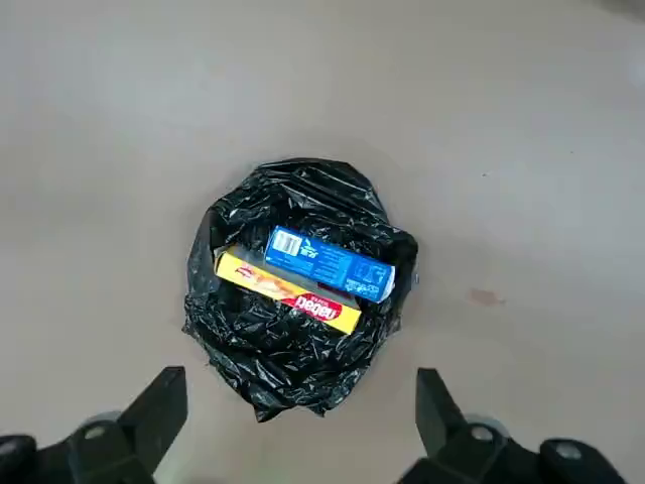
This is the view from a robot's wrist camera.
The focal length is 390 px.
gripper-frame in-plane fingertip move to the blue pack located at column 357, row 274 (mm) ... right: 48; down: 38
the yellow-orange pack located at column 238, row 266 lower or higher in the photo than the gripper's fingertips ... higher
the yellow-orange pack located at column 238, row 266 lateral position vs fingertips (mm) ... left: 109
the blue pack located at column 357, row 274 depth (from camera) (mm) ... 553
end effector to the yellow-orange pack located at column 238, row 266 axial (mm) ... 351
